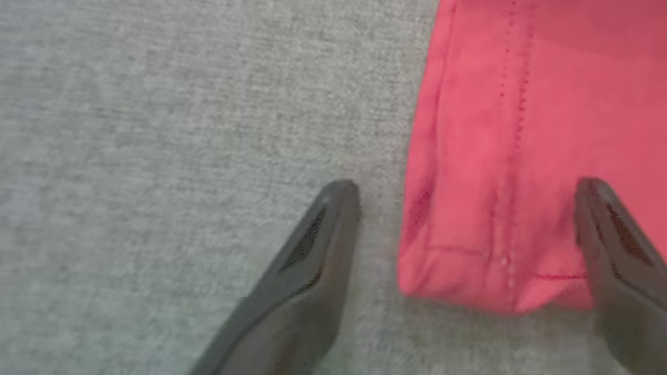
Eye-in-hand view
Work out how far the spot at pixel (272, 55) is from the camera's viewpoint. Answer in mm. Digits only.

114

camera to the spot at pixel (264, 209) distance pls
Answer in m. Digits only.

0.102

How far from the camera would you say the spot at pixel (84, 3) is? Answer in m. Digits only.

0.122

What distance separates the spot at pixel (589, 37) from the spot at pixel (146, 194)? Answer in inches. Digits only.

3.6

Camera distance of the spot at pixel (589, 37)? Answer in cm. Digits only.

10.5

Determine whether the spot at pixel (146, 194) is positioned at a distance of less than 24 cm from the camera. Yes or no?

yes

